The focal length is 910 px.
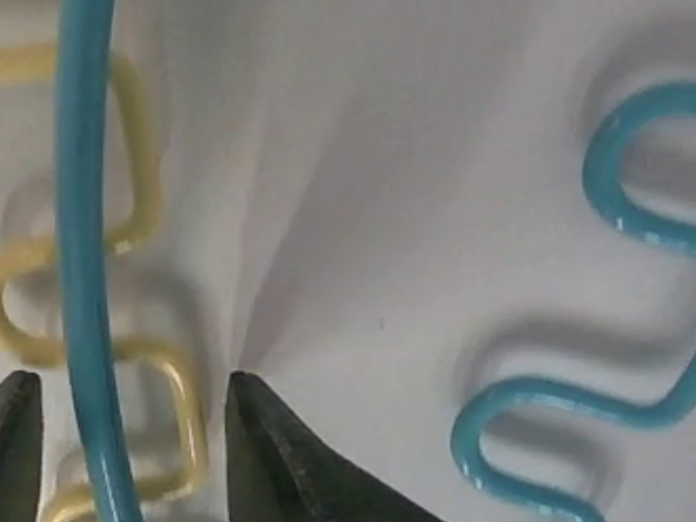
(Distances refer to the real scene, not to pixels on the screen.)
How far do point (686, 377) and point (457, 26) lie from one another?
6.8 centimetres

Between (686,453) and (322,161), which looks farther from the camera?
(686,453)

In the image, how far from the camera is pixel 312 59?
134 millimetres

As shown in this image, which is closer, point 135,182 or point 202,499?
point 135,182

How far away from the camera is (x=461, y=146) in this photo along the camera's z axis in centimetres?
14.1

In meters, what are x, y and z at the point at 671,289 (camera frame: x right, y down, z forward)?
(0.048, 0.005, 0.152)

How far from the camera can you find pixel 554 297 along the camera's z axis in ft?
0.497

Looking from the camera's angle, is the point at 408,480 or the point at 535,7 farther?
the point at 408,480

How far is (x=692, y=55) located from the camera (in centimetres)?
13.9

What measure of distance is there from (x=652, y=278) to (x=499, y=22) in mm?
47

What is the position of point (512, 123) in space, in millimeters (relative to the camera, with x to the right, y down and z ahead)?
(23, -20, 140)

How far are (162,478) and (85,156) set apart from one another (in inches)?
2.64

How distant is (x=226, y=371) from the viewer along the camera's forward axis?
15.2 centimetres

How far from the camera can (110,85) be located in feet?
0.430

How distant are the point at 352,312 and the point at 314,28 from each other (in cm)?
4.5

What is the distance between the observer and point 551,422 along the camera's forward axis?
0.525 feet

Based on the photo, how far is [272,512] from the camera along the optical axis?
0.320ft

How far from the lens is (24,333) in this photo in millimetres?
144

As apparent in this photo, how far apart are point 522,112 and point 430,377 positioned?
0.147 feet

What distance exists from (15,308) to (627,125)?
9.8 centimetres

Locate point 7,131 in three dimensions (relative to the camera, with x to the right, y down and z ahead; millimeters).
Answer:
(-53, -20, 134)
